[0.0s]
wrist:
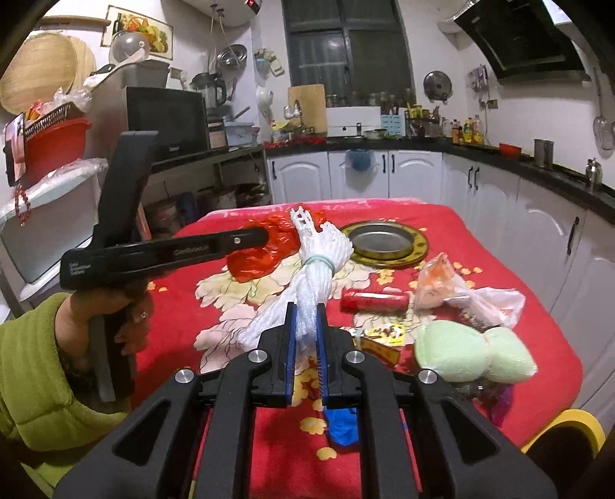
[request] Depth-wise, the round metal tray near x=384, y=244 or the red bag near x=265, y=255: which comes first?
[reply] the red bag
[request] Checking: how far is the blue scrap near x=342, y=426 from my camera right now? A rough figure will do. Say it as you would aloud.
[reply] sixteen centimetres
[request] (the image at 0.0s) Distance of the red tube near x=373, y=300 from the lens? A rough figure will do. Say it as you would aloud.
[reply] twenty-nine centimetres
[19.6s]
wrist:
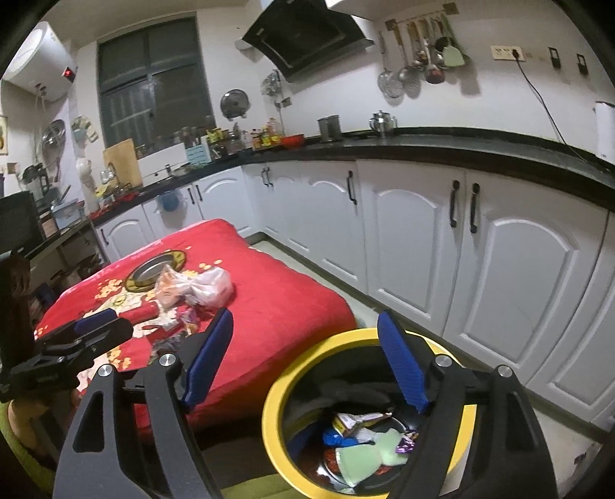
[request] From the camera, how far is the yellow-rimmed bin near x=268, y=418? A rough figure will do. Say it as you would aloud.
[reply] twenty-four centimetres
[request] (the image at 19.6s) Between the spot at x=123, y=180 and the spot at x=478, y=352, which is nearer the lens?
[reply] the spot at x=478, y=352
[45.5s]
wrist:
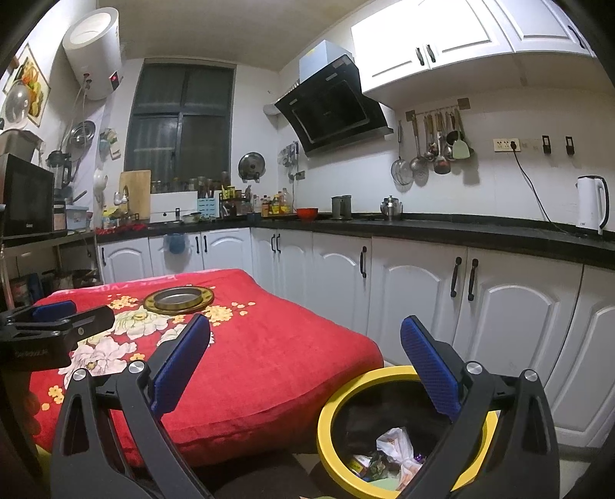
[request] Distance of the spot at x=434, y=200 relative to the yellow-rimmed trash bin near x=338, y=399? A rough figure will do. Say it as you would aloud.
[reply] one hundred twenty-two centimetres
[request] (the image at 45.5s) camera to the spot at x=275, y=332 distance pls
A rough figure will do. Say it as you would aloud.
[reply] forty-three centimetres
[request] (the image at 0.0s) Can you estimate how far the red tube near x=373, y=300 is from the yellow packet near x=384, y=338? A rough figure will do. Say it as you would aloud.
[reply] six centimetres
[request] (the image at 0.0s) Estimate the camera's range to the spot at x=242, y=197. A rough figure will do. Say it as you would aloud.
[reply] one hundred thirty-three centimetres
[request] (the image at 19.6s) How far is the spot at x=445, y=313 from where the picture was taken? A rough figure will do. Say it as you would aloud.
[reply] sixty-seven centimetres
